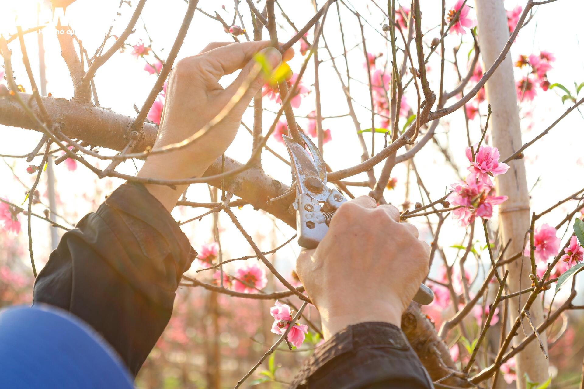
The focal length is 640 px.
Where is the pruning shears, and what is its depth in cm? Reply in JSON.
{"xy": [319, 200], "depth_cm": 58.7}
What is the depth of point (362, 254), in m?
0.468
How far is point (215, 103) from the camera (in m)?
0.549
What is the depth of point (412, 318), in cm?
67.1
